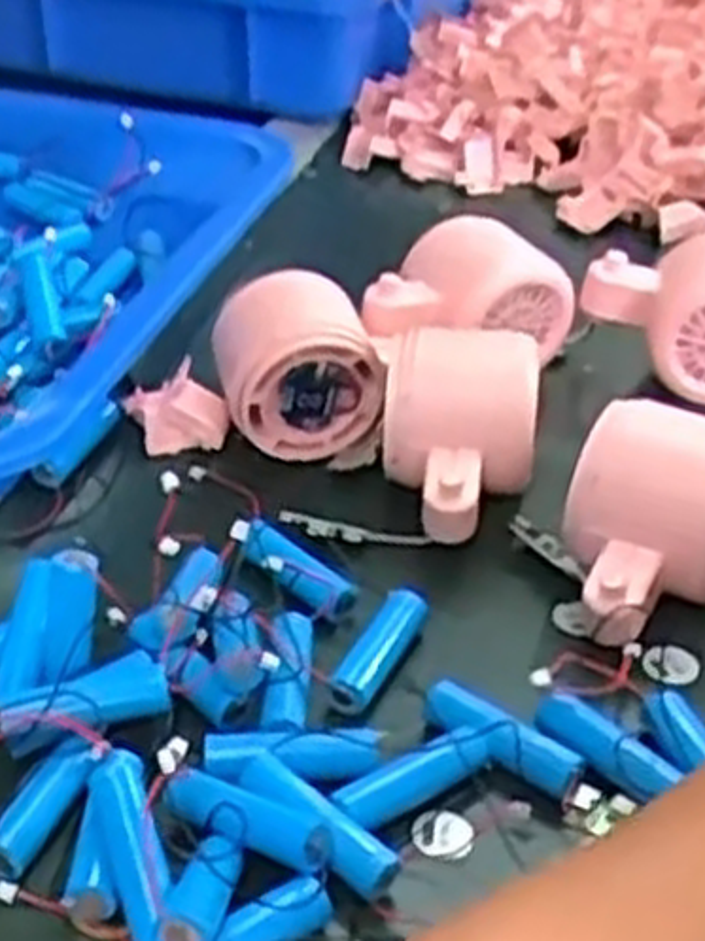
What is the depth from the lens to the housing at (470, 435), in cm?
50.0
